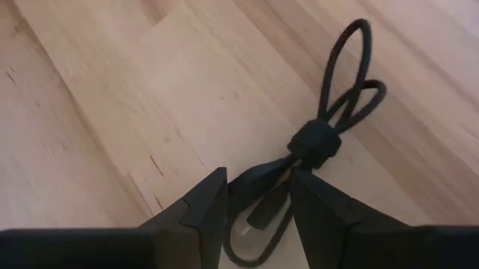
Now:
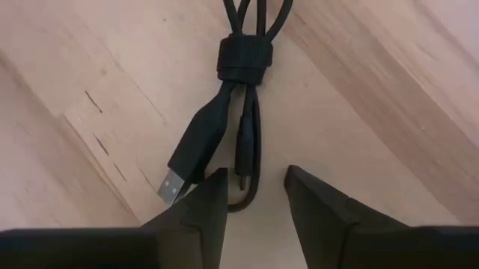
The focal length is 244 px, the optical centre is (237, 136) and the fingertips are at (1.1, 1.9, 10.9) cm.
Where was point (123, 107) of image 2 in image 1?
[181, 172]
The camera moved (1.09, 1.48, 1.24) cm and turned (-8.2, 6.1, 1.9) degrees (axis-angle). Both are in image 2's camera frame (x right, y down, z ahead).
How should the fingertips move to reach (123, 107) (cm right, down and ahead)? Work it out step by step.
Match in image 1: (181, 172)
Lens distortion: small
Without the rotation = (181, 172) rotated by (8.2, -6.1, -1.9) degrees = (154, 140)
Parallax in y = 140 - 107 = 33 px
Pixels from centre = 140 - 136 = 4 px
Depth = (focal length * move down - pixels from centre * move ahead) / parallax = (244 * 1.48 - 4 * 1.24) / 33 = (361.12 - 4.96) / 33 = 356.16 / 33 = 10.8 cm
Right of the camera = (x - centre x) * depth / focal length = (123 - 237) * 10.8 / 244 = -5.0 cm
Down from the camera = (y - centre y) * depth / focal length = (107 - 136) * 10.8 / 244 = -1.3 cm
Offset = (right, down, depth) - fingertips = (-5.0, -1.3, 10.8) - (1.1, 1.9, 10.9) = (-6.1, -3.2, -0.1) cm
Between the fingers? no
